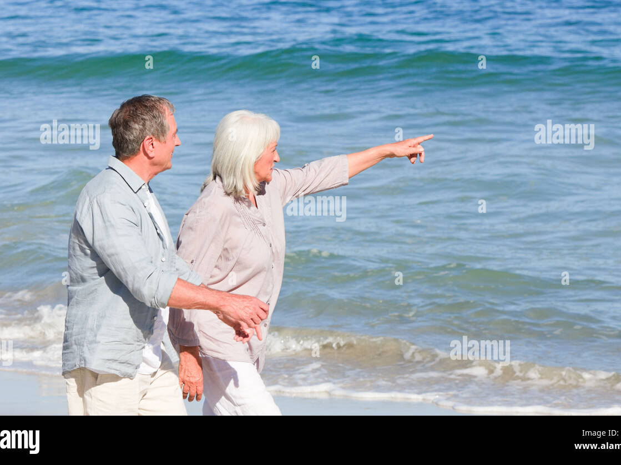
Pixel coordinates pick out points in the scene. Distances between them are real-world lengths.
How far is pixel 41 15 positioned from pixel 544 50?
20.3m

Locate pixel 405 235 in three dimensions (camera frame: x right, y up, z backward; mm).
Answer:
(1058, -37, -18840)

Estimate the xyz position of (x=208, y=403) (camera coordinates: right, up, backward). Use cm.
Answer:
(-43, -71, -704)

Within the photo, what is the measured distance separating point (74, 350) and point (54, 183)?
17203mm

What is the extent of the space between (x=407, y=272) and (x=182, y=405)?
1005 centimetres

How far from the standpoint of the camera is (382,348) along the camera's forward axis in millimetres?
13326

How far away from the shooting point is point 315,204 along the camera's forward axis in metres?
21.2

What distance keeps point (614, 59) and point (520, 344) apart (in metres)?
23.4

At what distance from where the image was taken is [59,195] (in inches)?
865

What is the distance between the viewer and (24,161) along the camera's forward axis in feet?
83.8

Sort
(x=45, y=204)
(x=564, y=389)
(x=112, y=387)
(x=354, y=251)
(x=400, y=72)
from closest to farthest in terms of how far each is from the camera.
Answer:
(x=112, y=387), (x=564, y=389), (x=354, y=251), (x=45, y=204), (x=400, y=72)

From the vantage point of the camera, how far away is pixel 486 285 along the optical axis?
52.2 feet

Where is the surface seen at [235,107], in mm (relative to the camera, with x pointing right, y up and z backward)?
(-1489, 2482, -33599)

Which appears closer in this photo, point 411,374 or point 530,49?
point 411,374

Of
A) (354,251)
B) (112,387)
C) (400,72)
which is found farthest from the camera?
(400,72)

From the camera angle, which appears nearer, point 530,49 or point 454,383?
point 454,383

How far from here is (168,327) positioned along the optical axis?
6760 mm

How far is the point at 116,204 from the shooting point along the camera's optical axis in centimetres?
563

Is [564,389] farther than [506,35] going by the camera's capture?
No

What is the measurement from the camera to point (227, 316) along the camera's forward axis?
577 centimetres

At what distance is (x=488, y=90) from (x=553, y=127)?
5.57 m

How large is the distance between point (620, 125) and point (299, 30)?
1786cm

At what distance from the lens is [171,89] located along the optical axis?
122ft
